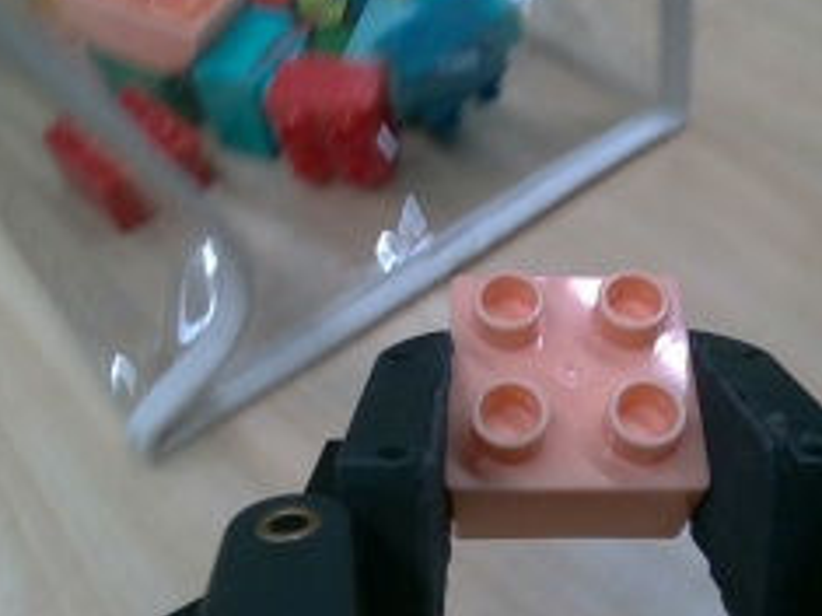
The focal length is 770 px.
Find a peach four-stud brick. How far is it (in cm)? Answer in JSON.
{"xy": [571, 400], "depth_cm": 9.3}
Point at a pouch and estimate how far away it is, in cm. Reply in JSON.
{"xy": [285, 236], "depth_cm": 22.6}
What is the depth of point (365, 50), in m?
0.247
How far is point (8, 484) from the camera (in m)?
0.176
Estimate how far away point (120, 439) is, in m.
0.184
